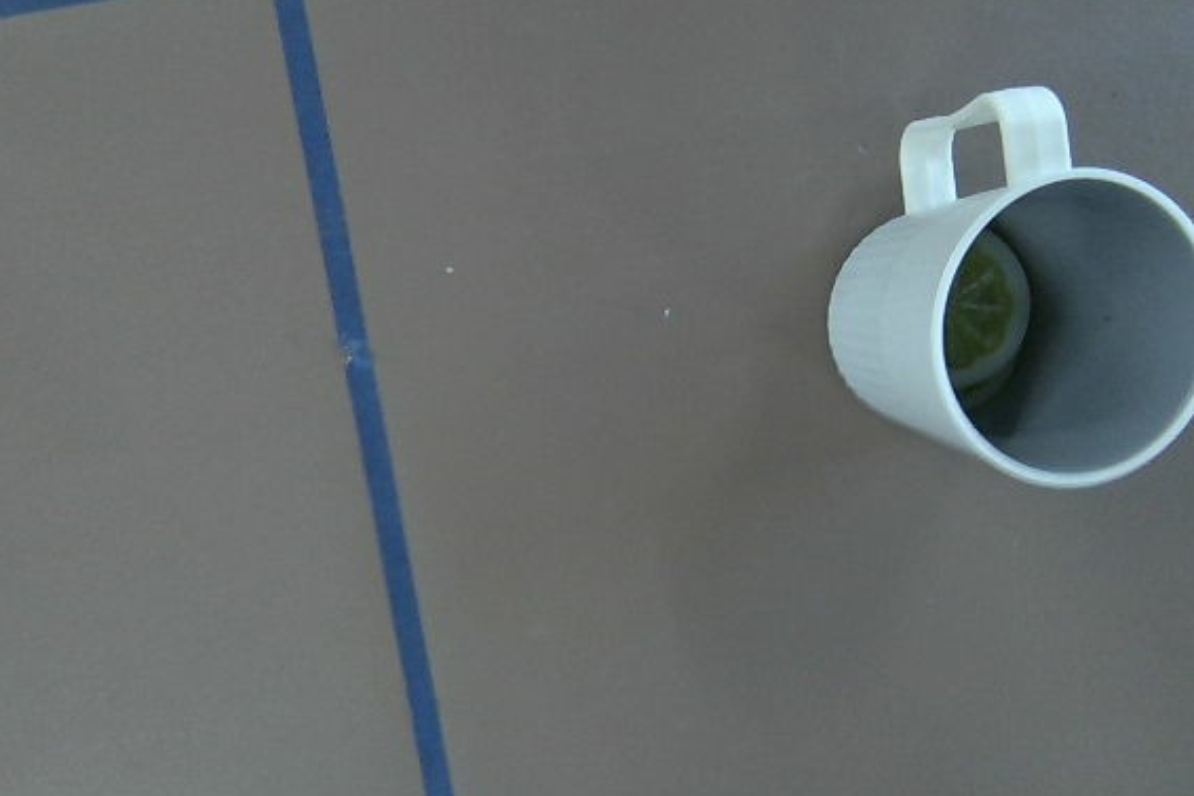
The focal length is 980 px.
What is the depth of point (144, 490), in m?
0.341
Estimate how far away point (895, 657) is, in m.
0.368
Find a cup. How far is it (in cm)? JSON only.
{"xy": [1106, 378], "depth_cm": 30.1}
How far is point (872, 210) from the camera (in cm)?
35.4
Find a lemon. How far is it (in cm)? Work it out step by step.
Position in the image: (990, 292)
Opposite edges: (981, 401), (992, 232)
Size in pixels = √((992 - 981)² + (401 - 232)²) = 169 px
Physical size ≈ 5.9 cm
Depth = focal length × physical size / size in pixels = 980 × 5.9 / 169 = 34.2 cm
